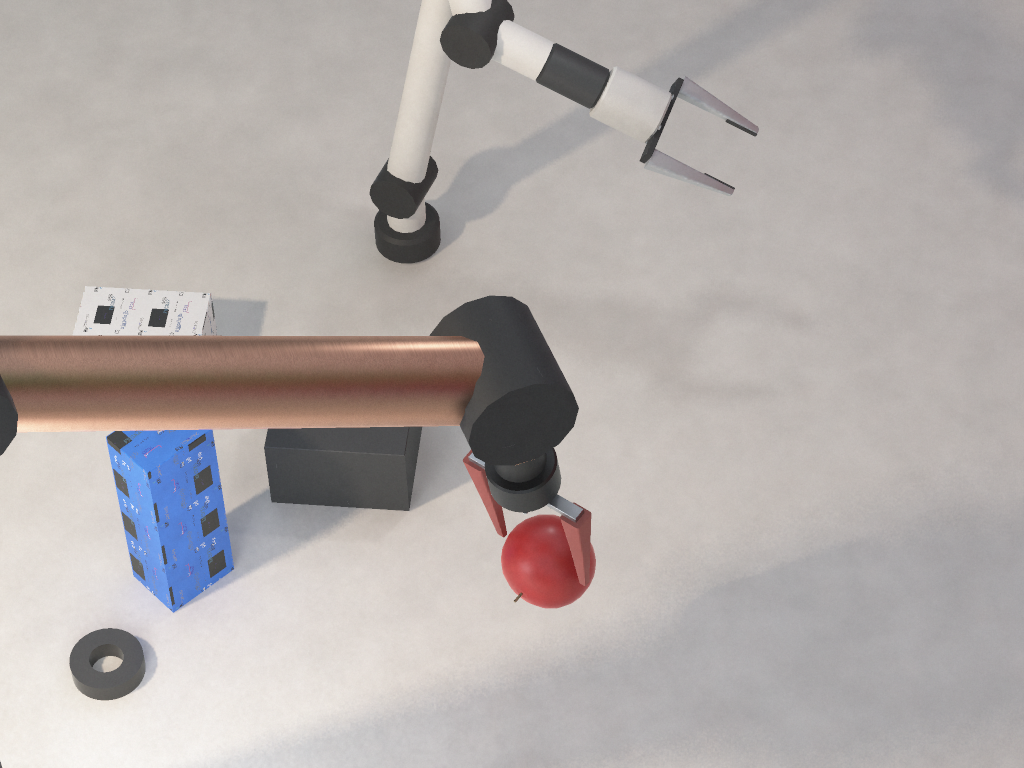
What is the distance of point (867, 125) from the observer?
3185 mm

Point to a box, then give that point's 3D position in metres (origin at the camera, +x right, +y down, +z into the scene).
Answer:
(172, 510), at (-0.309, 0.115, 2.679)

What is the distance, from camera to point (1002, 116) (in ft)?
10.462

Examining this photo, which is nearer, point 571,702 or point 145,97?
point 571,702

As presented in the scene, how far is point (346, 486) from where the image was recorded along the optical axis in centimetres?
283.0

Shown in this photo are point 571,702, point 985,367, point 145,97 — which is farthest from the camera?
point 145,97

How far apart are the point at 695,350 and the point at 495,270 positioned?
233 millimetres

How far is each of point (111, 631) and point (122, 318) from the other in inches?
13.68

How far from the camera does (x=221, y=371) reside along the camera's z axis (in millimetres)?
2211

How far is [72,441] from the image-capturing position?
2918 millimetres

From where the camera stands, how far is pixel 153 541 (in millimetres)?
2706

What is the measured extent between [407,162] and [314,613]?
1.595 feet

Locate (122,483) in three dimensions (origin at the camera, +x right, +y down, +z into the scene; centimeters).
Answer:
(-35.5, 9.1, 268.4)

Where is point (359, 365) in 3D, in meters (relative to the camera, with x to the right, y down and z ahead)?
(-0.117, -0.014, 2.262)

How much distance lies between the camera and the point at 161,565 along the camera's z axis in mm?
2726

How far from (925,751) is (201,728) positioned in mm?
658

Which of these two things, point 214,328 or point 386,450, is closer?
point 386,450

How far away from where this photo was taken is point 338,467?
280.9 cm
